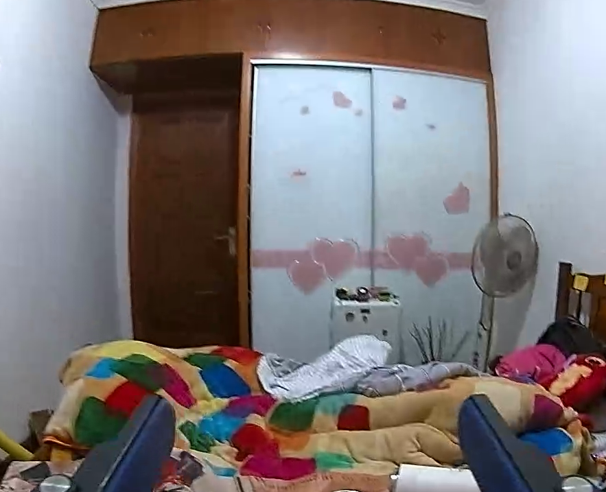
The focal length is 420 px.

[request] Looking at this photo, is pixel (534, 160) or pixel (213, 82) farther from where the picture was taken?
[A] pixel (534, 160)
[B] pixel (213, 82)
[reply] B
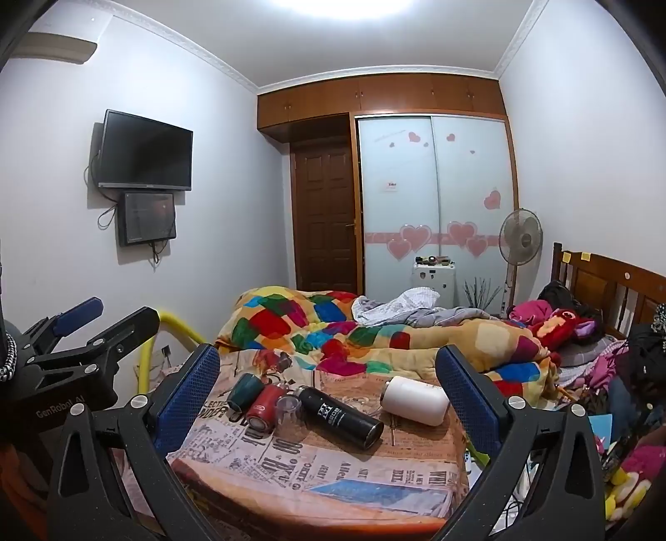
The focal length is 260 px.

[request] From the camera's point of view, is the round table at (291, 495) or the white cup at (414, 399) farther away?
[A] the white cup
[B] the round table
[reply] A
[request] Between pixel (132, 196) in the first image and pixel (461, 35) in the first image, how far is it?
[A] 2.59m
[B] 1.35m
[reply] A
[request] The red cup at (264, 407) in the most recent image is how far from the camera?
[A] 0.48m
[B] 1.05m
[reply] A
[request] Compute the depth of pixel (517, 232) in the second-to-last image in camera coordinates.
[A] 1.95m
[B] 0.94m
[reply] A
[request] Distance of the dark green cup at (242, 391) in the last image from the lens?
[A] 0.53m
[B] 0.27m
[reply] A
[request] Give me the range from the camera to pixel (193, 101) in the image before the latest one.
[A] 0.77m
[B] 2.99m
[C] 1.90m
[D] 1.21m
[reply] B
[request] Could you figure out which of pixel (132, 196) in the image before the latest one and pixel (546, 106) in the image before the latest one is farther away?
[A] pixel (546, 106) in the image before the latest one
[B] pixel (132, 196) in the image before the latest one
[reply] B
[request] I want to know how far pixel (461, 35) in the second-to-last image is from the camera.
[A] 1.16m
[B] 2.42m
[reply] B
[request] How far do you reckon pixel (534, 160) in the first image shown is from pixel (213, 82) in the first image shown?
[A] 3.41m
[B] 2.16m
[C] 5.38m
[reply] B
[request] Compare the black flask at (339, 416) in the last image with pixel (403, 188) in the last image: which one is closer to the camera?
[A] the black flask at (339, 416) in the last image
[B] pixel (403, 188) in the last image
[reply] A
